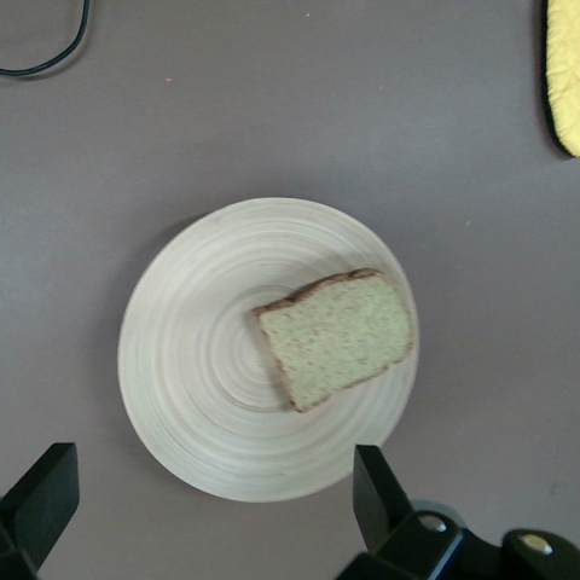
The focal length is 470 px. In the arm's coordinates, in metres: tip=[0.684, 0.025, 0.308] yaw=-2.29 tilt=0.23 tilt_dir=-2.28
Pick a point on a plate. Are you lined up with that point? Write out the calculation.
Plate: pixel (210, 411)
Where the gripper would land: (166, 337)
Gap right in the picture ≈ 0.042 m
Gap up in the picture ≈ -0.079 m
Picture right, in the arm's axes = (cos(yaw), sin(yaw)) = (cos(-2.29), sin(-2.29)) = (-0.659, -0.752)
Picture up, in the arm's axes = (-sin(yaw), cos(yaw)) = (0.752, -0.659)
Move = gap right × picture right + gap up × picture up = 0.042 × (-0.659, -0.752) + (-0.079) × (0.752, -0.659) = (-0.087, 0.020) m
Target = tip + move = (0.684, 0.025) + (-0.087, 0.020) = (0.597, 0.045) m
Distance to move = √((-0.087)² + 0.020²) = 0.089 m
Lined up (within 0.02 m)? 0.089 ≥ 0.02, so no
